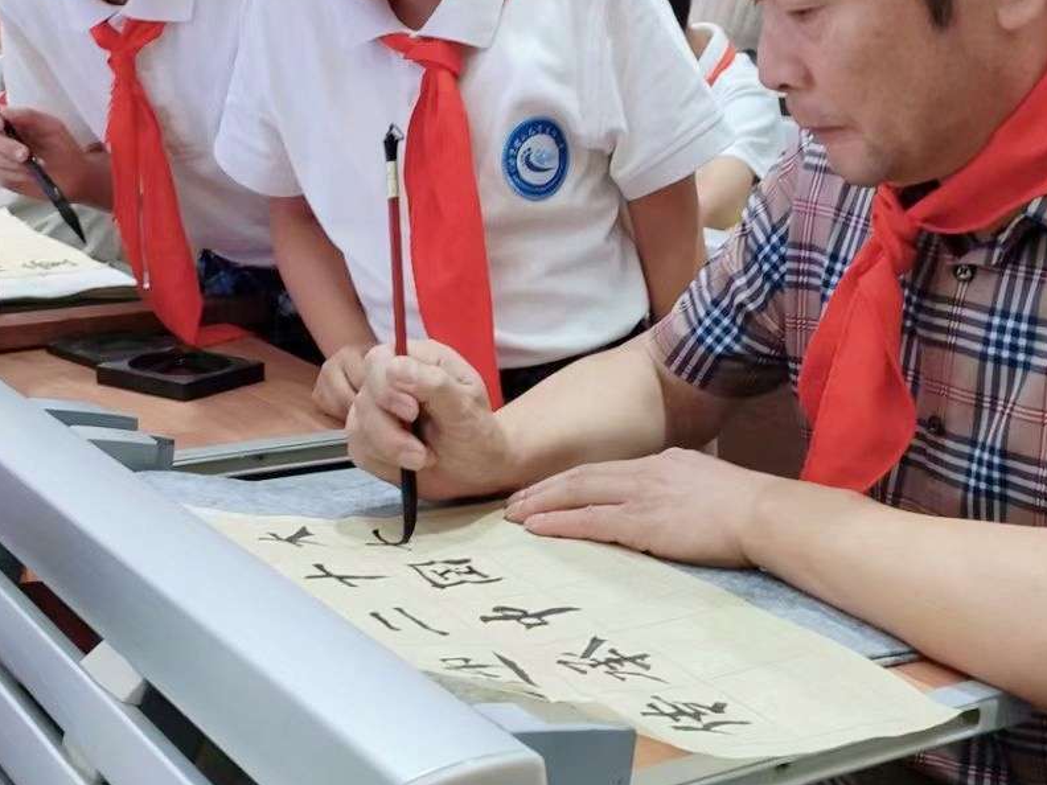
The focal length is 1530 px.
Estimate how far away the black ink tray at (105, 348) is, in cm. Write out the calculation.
Endpoints: (49, 353), (177, 342)
Physical span: about 13.4 cm
Apparent span = sqrt((177 - 49)^2 + (353 - 342)^2) = 128 px
Depth = focal length * physical span / apparent span = 1530 * 13.4 / 128 = 160.2 cm
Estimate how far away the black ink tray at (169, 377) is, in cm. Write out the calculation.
Endpoints: (97, 365), (260, 382)
Physical span: about 16.0 cm
Apparent span = sqrt((260 - 97)^2 + (382 - 365)^2) = 164 px
Depth = focal length * physical span / apparent span = 1530 * 16.0 / 164 = 149.3 cm
